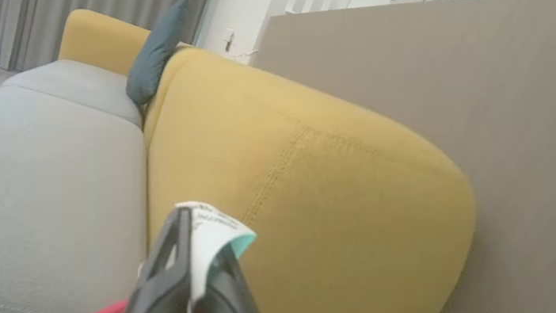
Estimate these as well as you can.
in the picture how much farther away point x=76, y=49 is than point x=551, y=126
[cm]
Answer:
187.5 cm
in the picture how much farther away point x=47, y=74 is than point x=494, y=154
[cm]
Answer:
101.3 cm
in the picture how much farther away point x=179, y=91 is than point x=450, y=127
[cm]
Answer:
47.0 cm
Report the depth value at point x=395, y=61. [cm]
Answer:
80.9 cm
